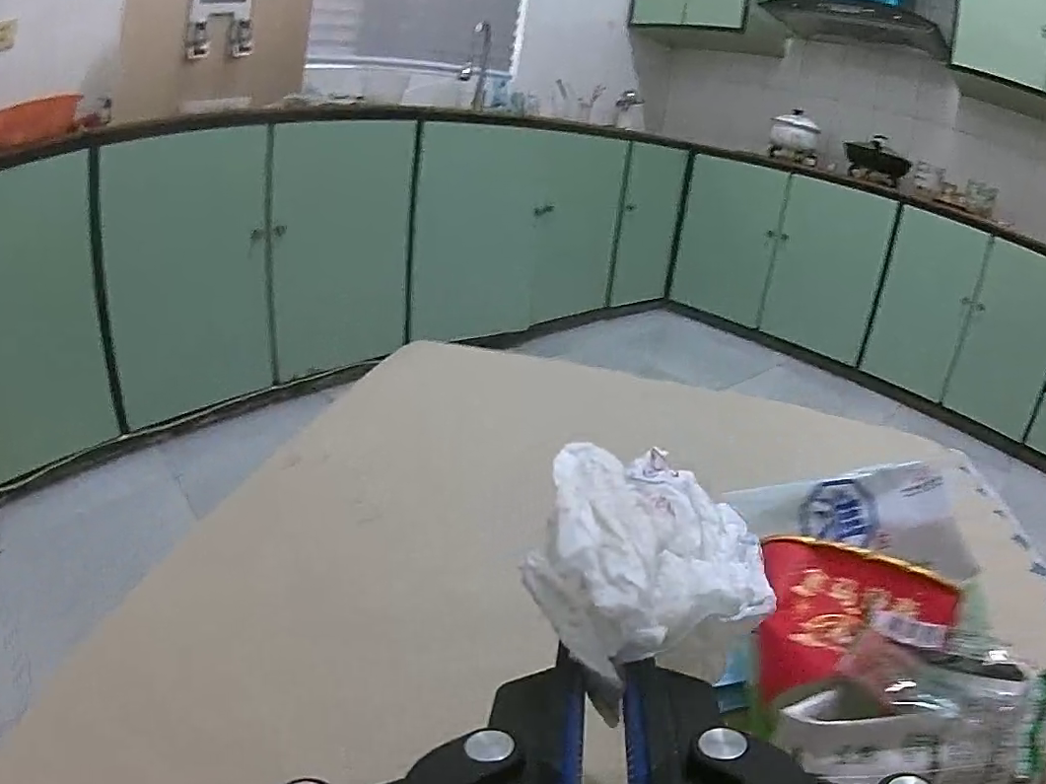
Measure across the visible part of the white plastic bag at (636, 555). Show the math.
Physical size ≈ 6.0 cm
Endpoints: (569, 444), (712, 680)
Apparent size = sqrt((712 - 569)^2 + (680 - 444)^2) = 276 px
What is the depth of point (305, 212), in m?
1.260
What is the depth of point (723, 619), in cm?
11.9
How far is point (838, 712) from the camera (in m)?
0.171
